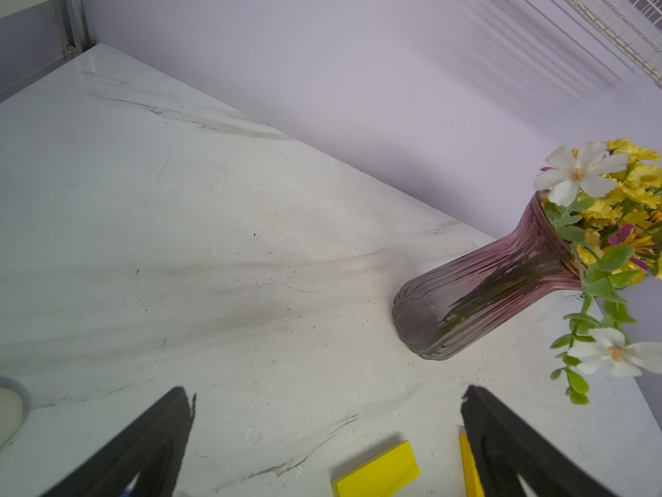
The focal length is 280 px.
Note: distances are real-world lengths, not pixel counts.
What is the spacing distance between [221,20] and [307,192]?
10.26 inches

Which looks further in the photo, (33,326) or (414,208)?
(414,208)

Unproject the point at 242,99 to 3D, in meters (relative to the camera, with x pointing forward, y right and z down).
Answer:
(0.479, -0.153, -0.240)

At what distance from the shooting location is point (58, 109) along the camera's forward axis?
0.34 metres

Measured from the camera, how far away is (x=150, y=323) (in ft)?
0.87

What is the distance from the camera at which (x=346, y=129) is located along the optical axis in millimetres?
501

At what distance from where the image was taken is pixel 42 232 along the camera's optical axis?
0.866 feet

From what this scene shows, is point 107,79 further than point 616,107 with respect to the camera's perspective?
No

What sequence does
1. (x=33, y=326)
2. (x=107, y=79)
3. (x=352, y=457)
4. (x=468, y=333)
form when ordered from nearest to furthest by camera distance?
(x=33, y=326)
(x=352, y=457)
(x=468, y=333)
(x=107, y=79)

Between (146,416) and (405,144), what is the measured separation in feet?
1.71

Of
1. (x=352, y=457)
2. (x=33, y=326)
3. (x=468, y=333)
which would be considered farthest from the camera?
(x=468, y=333)

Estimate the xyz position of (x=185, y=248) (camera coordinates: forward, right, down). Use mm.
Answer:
(317, -164, 0)

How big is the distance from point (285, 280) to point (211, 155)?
0.21 metres

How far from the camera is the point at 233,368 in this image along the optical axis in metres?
0.28

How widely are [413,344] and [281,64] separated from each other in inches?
17.19

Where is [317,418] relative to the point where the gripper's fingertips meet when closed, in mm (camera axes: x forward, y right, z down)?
(190, -14, 113)

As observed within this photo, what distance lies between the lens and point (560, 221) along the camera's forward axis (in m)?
0.22

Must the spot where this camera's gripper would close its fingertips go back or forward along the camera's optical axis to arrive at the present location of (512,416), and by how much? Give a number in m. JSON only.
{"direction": "back", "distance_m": 0.018}

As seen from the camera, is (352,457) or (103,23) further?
(103,23)

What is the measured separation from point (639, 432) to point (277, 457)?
2.227 ft

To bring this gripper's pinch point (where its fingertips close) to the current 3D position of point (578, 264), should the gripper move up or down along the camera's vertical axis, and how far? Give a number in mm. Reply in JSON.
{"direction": "up", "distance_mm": 39}

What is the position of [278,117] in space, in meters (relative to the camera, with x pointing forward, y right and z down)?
(0.496, -0.093, -0.219)

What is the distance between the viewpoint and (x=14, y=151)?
0.950 ft

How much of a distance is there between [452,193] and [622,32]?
0.979ft

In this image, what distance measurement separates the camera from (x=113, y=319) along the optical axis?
0.25 metres

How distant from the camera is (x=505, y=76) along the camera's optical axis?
420mm

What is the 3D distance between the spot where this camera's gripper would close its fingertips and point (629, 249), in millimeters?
207
